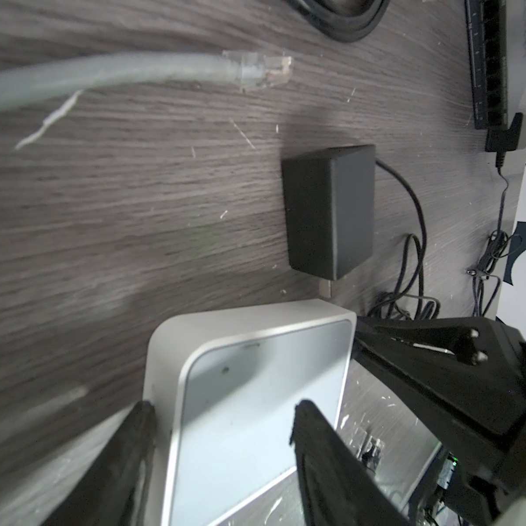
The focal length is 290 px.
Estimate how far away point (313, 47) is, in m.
0.129
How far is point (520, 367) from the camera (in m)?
0.136
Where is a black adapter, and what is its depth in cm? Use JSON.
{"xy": [327, 178], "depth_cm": 11.3}
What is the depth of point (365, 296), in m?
0.201
